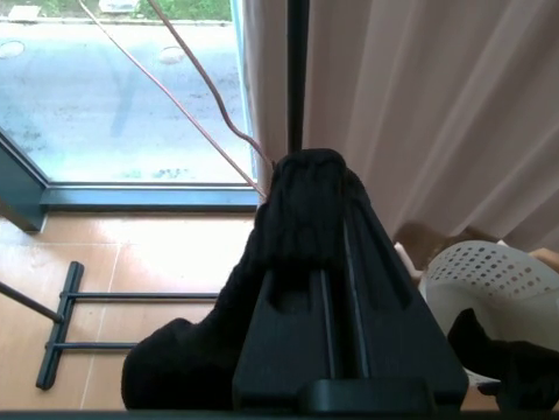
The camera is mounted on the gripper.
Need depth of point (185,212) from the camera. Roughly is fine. Its depth is about 138 centimeters.
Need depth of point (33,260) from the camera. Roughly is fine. Its depth is about 131 centimeters.
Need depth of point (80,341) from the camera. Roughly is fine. Its depth is about 118 centimeters.
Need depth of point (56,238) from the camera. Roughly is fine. Its depth is about 134 centimeters.
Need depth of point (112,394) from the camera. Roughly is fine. Its depth is about 111 centimeters.
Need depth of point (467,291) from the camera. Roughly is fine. Its depth is about 118 centimeters.
